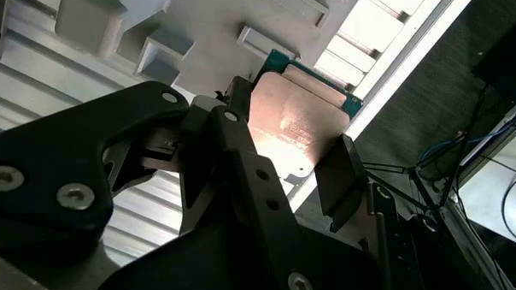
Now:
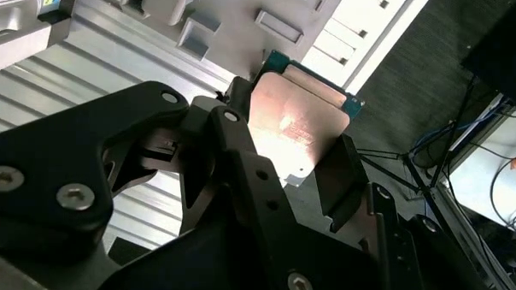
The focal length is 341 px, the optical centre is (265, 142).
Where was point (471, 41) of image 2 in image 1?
[482, 47]
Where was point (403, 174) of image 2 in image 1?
[409, 188]
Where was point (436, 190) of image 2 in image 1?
[445, 209]
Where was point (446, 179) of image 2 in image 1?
[455, 193]
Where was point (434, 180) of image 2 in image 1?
[444, 199]
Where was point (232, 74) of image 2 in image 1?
hidden
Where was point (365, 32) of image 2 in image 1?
[378, 52]
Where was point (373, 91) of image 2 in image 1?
hidden
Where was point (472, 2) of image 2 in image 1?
[485, 5]
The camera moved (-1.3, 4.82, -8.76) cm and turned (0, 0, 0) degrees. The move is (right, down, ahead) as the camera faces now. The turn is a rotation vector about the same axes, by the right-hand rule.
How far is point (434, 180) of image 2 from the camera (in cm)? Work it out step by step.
Match in image 1: (444, 199)
Lens distortion: small
Without the rotation = (444, 199) rotated by (0, 0, 0) degrees = (444, 199)
Shift in y = 199 - 180 = 19 px
Pixels from centre = 199 - 142 = 57 px
Depth = (focal length * move down - pixels from centre * move ahead) / shift = (341 * 4.82 - 57 * (-8.76)) / 19 = (1643.62 - (-499.32)) / 19 = 2142.94 / 19 = 112.8 cm
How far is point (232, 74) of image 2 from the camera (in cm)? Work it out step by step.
Match in image 1: hidden, so can't triangulate
Depth ~ 44.0 cm
